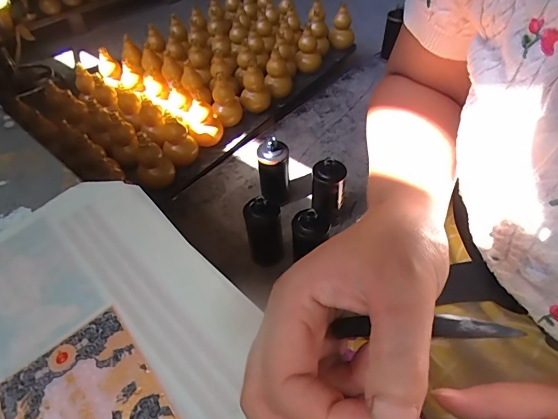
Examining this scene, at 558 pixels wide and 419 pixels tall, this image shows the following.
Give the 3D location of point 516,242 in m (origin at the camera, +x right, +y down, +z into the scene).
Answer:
(0.139, 0.019, 0.225)

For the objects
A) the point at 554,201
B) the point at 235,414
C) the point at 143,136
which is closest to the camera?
the point at 554,201

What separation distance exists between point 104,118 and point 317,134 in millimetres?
633

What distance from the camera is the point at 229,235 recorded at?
96.6 cm

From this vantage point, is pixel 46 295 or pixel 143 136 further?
pixel 143 136

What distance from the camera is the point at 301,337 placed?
0.159m

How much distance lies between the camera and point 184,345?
29.2 cm

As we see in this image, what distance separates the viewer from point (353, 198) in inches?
40.93

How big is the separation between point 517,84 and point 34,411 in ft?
1.204

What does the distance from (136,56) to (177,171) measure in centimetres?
51.5

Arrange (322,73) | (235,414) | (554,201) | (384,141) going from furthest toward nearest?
(322,73) > (384,141) > (235,414) > (554,201)

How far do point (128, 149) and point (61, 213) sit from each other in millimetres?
788

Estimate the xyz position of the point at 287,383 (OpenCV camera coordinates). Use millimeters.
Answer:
(3, 68, 150)

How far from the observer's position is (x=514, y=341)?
271 millimetres

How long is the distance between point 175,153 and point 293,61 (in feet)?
1.839

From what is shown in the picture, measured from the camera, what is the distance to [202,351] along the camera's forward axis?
28.8 centimetres

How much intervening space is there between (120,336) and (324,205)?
0.633 meters

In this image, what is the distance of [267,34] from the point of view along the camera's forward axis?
1.478 m

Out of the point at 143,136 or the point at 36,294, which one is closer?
the point at 36,294

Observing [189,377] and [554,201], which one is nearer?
[554,201]

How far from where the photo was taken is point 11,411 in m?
0.275

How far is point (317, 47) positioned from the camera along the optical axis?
141.1 centimetres

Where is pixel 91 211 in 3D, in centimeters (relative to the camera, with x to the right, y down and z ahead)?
(-18.6, 0.2, 38.8)
